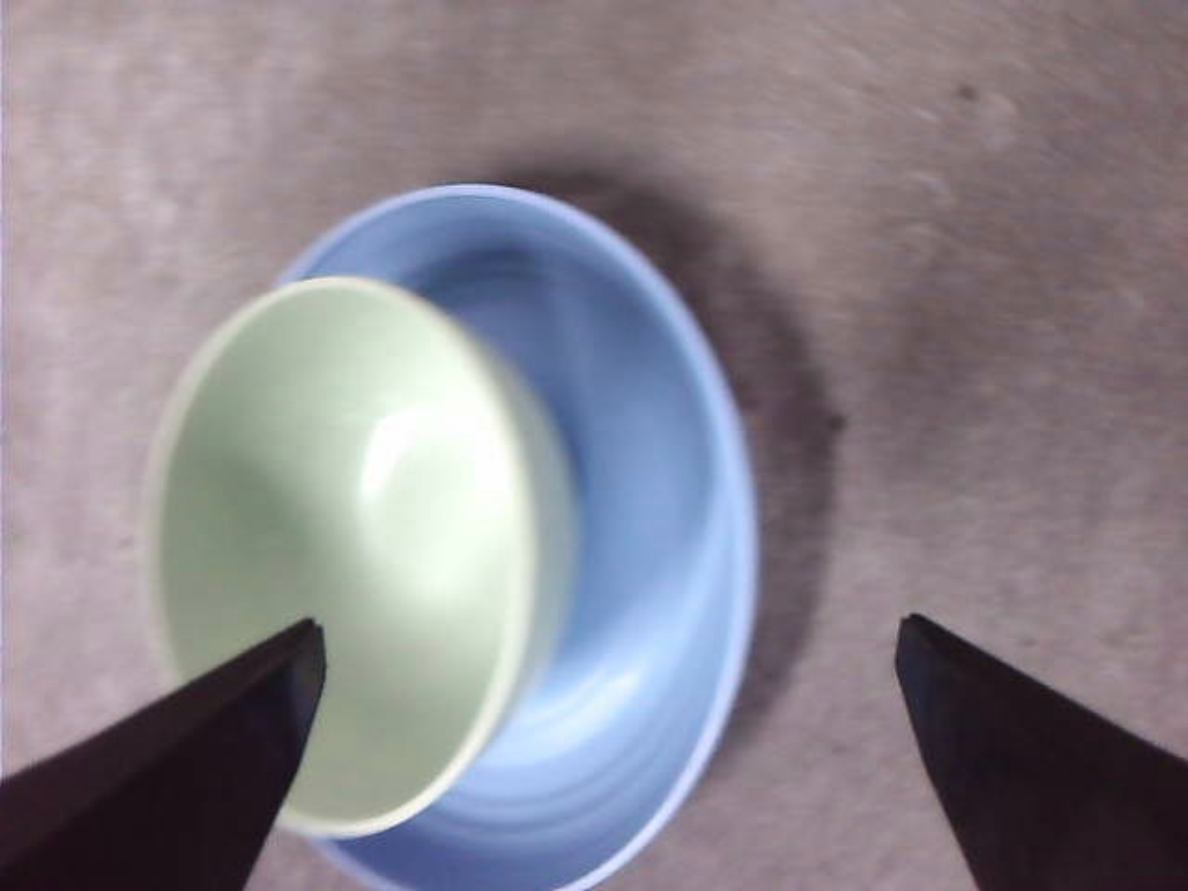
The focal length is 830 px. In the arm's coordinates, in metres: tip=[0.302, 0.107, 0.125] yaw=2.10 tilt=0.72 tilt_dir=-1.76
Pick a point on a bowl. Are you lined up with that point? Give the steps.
Bowl: at (335, 548)
Where the gripper would land if it went straight down: (835, 593)
Gap right in the image ≈ -0.158 m
Gap up in the image ≈ 0.005 m
Image right, in the arm's axes = (cos(yaw), sin(yaw)) = (cos(2.10), sin(2.10)) = (-0.505, 0.863)
Image up, in the arm's axes = (-sin(yaw), cos(yaw)) = (-0.863, -0.505)
Move = gap right * image right + gap up * image up = -0.158 * (-0.505, 0.863) + 0.005 * (-0.863, -0.505) = (0.075, -0.139) m
Target = tip + move = (0.302, 0.107) + (0.075, -0.139) = (0.377, -0.032) m
Distance to move = sqrt(0.075^2 + (-0.139)^2) = 0.158 m
Lined up (within 0.02 m)? 0.158 >= 0.02, so no
